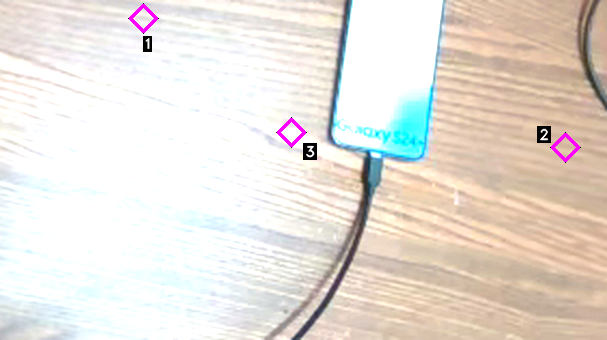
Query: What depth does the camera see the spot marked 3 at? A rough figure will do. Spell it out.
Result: Forty-nine centimetres.
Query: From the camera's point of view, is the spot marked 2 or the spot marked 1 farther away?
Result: The spot marked 2.
